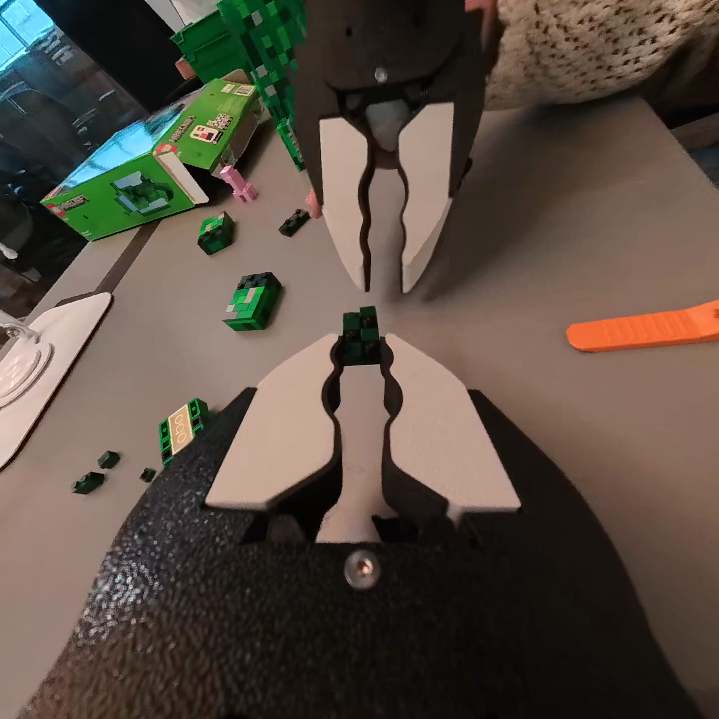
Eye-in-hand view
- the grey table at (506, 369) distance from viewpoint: 16 centimeters
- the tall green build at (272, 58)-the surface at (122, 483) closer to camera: The surface at (122, 483)
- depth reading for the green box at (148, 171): 40 centimeters
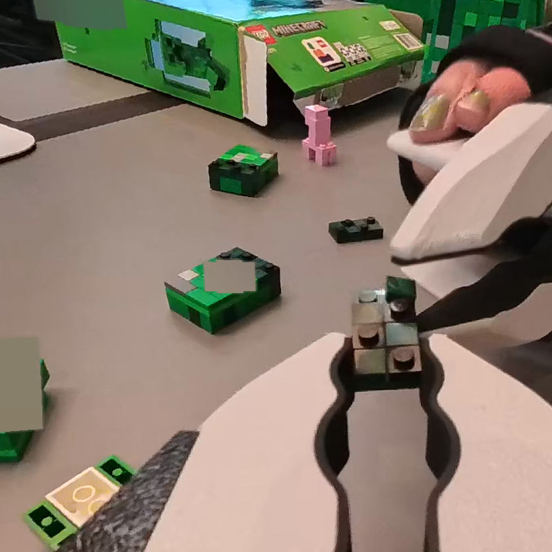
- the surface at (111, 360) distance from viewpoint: 26 centimeters
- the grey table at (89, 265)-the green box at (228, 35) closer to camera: The grey table
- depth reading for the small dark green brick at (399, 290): 14 centimeters
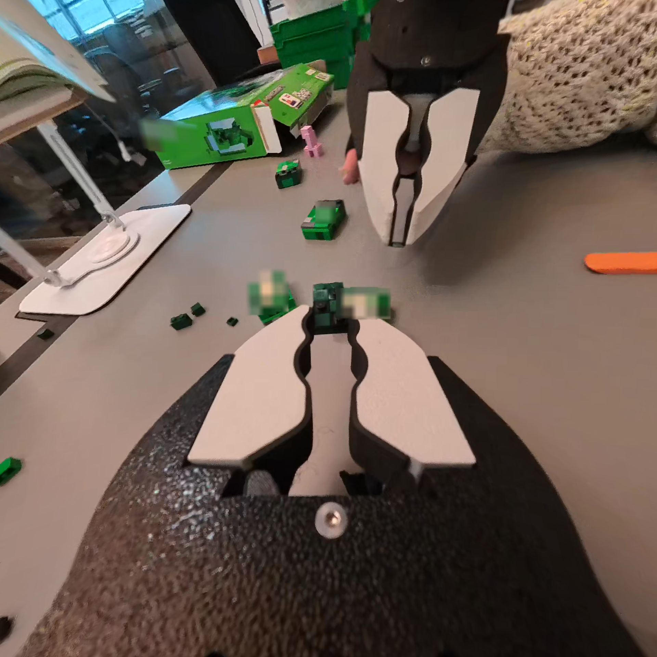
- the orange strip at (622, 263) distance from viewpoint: 18 centimeters
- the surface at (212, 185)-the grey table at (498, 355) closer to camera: The grey table at (498, 355)
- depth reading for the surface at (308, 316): 12 centimeters
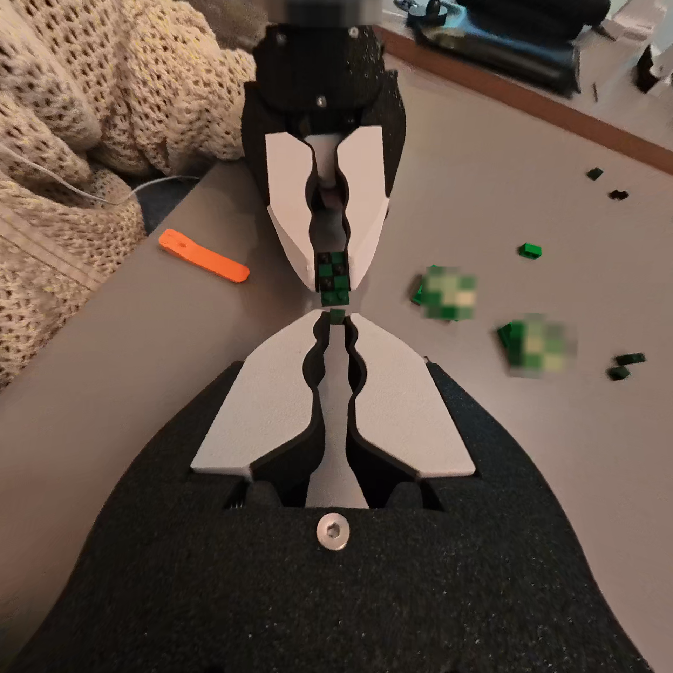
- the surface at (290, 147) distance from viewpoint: 16 centimeters
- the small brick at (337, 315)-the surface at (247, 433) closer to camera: The surface at (247, 433)
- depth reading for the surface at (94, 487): 17 centimeters
